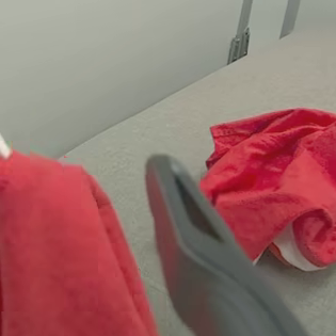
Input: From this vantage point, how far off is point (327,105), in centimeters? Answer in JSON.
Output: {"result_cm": 76.8}
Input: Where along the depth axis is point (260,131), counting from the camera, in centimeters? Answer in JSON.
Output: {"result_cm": 52.9}
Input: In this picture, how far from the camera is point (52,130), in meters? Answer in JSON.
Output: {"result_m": 0.999}
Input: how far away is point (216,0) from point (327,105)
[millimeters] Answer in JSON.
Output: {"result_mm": 723}
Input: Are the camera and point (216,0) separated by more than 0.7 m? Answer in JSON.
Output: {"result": true}
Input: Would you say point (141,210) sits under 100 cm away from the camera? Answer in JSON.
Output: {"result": true}
